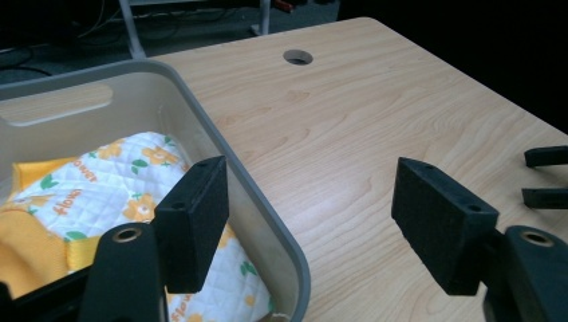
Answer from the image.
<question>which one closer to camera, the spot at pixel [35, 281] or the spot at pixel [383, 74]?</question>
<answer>the spot at pixel [35, 281]</answer>
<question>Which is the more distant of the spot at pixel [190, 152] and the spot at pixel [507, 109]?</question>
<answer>the spot at pixel [507, 109]</answer>
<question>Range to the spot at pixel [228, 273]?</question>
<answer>0.205 meters</answer>
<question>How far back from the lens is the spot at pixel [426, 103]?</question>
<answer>0.432 meters</answer>
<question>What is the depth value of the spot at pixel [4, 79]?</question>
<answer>1.285 meters</answer>
